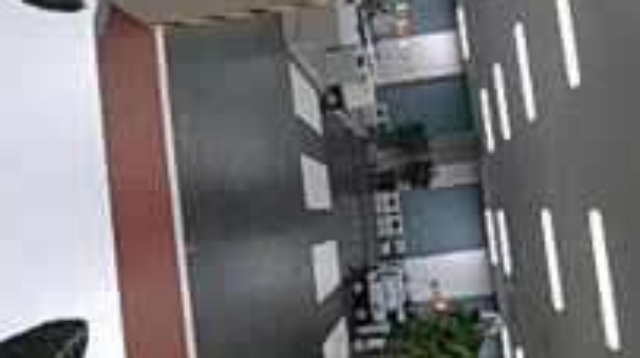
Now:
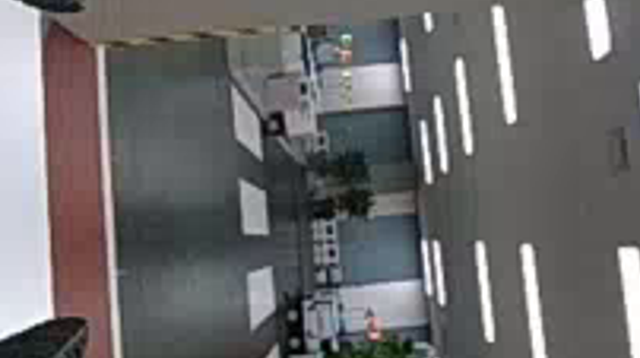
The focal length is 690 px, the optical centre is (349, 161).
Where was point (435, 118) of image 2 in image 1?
[496, 85]
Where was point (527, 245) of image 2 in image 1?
[595, 211]
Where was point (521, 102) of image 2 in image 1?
[584, 65]
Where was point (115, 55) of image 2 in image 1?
[174, 35]
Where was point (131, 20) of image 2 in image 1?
[185, 0]
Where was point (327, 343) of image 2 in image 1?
[394, 314]
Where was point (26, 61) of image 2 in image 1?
[78, 48]
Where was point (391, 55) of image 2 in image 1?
[448, 23]
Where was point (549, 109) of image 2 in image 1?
[615, 70]
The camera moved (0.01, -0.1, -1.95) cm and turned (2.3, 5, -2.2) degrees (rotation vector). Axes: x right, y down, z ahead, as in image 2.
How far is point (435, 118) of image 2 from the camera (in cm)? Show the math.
Same point in image 1: (496, 85)
Lens distortion: small
Without the rotation = (496, 85) rotated by (-2.3, -5, 2.2) degrees = (436, 118)
Parallax in x = 436 - 435 = 1 px, too small to triangulate
Depth by eye ≈ 989.5 cm
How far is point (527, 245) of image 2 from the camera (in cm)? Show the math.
Same point in image 1: (595, 211)
Lens distortion: small
Without the rotation = (595, 211) rotated by (-2.3, -5, 2.2) degrees = (527, 245)
Parallax in x = 527 - 527 = 0 px, too small to triangulate
Depth by eye ≈ 662.7 cm
